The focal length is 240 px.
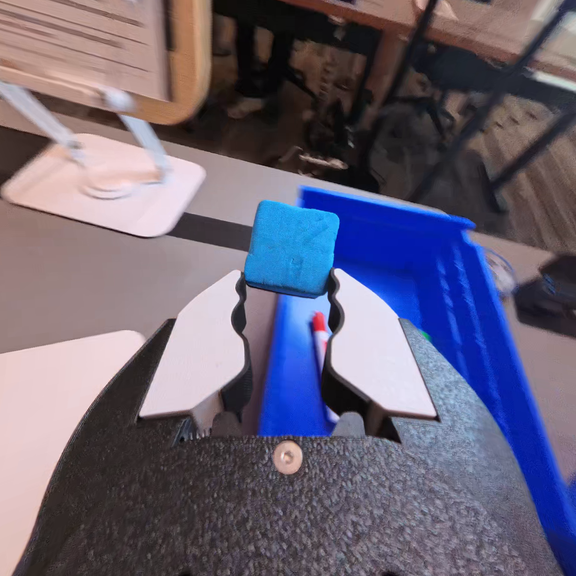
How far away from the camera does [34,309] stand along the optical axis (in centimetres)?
26.6

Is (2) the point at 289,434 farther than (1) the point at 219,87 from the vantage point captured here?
No

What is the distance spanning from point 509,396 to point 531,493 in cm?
6.8

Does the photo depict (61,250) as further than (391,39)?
No

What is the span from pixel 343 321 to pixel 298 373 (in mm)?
204

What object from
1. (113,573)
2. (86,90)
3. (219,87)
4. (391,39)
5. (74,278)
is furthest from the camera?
(219,87)

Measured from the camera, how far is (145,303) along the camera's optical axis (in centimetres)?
28.8

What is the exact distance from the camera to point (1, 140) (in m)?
0.37

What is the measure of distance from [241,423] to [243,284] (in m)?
0.18

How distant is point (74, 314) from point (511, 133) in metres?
3.55

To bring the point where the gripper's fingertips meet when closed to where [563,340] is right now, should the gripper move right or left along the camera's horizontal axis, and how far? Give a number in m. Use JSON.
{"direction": "right", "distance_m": 0.450}

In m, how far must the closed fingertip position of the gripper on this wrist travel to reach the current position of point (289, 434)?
0.19

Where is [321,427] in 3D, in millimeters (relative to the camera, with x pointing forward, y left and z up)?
(254, -35, -147)

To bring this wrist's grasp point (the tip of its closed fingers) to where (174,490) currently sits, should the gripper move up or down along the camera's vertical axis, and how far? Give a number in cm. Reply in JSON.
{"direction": "down", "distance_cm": 4.6}

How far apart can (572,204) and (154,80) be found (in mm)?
2979

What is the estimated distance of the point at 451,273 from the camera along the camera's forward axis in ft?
0.98

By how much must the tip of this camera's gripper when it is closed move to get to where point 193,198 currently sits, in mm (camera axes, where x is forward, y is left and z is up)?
(234, 147, 132)

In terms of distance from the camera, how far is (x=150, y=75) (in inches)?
7.94

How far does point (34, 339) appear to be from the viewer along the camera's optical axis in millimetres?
252

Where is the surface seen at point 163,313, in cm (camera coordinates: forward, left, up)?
(28.6, 14.7, -3.1)

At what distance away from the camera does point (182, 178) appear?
1.274ft

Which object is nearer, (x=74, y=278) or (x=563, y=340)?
(x=74, y=278)

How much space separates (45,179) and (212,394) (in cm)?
46.8

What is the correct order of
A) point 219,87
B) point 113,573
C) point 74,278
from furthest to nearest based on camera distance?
point 219,87 → point 74,278 → point 113,573

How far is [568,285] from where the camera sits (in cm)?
38.1

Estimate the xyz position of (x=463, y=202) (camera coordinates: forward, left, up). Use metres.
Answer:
(1.713, -1.247, 0.603)

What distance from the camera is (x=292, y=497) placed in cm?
4.4
